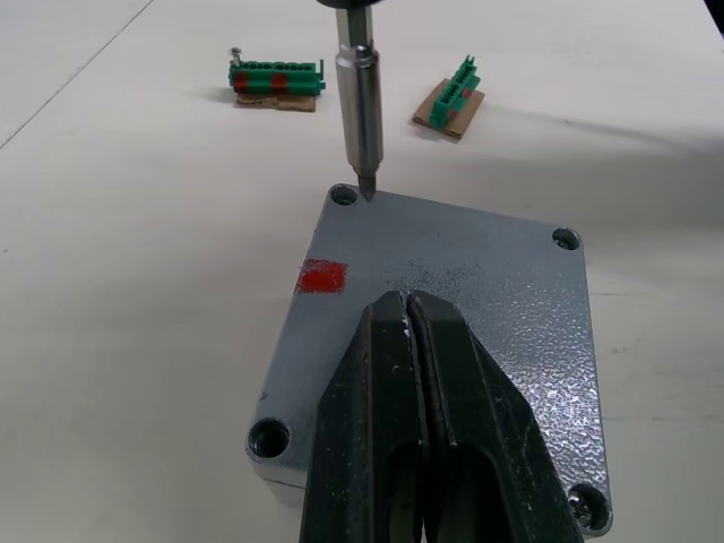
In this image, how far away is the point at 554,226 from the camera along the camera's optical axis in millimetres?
120

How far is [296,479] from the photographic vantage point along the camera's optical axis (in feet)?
0.273

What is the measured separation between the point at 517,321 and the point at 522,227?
0.029 meters

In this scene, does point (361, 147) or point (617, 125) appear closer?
point (361, 147)

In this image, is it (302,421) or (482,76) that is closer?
(302,421)

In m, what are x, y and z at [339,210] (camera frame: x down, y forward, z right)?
(-0.015, 0.117, -0.006)

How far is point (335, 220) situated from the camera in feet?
0.379

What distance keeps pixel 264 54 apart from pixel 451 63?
10.7 cm

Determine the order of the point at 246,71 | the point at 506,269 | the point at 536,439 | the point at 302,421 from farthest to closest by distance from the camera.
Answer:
1. the point at 246,71
2. the point at 506,269
3. the point at 302,421
4. the point at 536,439

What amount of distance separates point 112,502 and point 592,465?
4.57 inches

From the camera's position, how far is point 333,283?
0.105m

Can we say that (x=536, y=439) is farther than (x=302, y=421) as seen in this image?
No

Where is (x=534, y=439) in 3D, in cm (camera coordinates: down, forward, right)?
(2.4, 6.3, 2.5)

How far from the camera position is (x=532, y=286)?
0.109 meters

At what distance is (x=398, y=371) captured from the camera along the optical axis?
0.070 meters

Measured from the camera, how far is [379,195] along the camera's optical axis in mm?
121

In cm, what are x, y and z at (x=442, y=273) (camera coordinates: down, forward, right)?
(0.1, 10.8, 2.0)

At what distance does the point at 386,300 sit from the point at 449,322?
0.017 m

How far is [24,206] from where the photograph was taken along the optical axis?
0.172m

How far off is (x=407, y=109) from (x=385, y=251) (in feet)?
0.467

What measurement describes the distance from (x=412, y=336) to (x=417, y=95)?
18.4cm

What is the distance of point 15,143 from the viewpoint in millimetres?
193

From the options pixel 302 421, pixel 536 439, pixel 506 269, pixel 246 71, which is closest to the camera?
pixel 536 439
